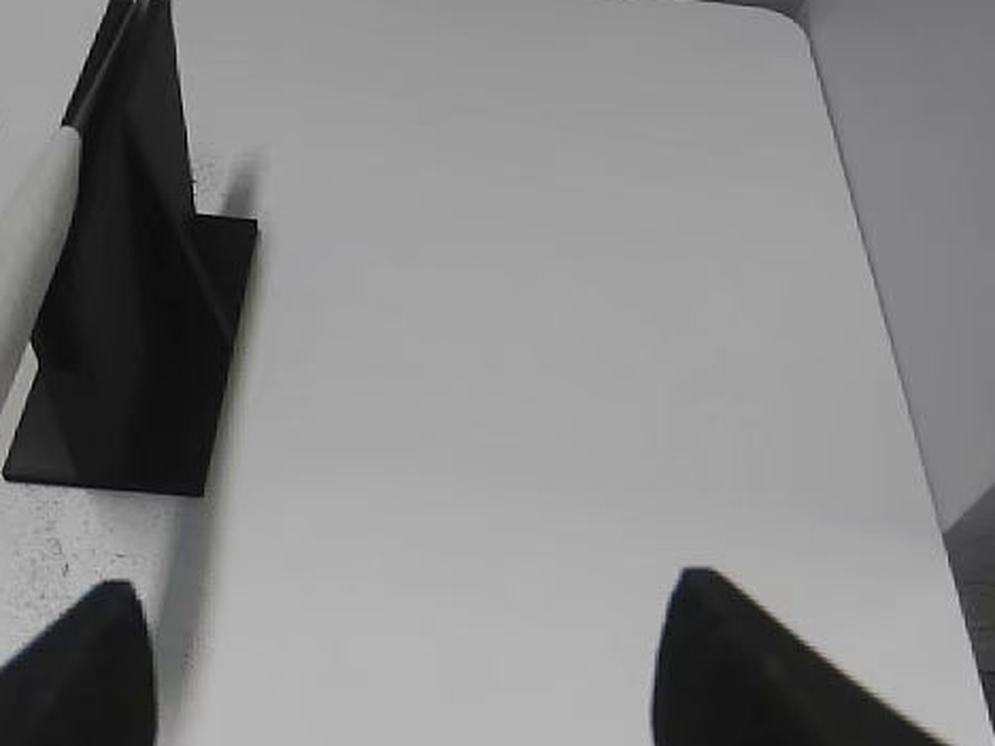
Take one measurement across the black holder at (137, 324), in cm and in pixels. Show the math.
Actual size ≈ 16.9 cm
Edge pixels: (106, 487), (178, 83)
Size in pixels = √((178 - 106)² + (487 - 83)²) = 410 px
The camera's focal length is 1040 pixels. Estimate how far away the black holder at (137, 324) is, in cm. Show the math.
Distance from the camera = focal length × actual size / size in pixels = 1040 × 16.9 / 410 = 42.9 cm
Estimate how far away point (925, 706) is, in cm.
39.7
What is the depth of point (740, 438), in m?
0.460
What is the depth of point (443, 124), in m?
0.563
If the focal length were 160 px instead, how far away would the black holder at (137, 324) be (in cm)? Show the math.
Distance from the camera = focal length × actual size / size in pixels = 160 × 16.9 / 410 = 6.6 cm
